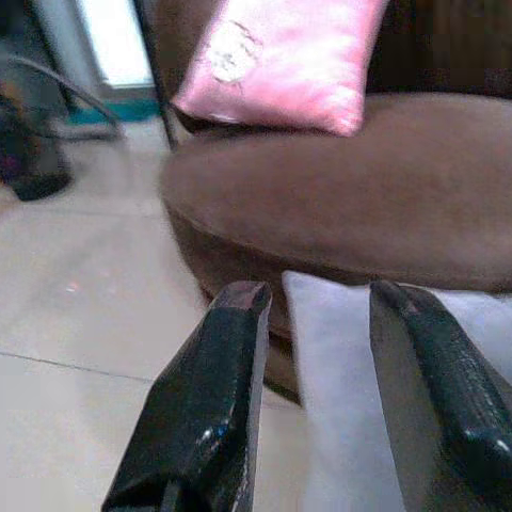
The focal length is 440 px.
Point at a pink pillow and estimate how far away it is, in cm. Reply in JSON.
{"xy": [275, 63], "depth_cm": 57.8}
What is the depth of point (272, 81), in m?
0.577
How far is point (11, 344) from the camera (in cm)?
90.5
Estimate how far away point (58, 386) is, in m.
0.804
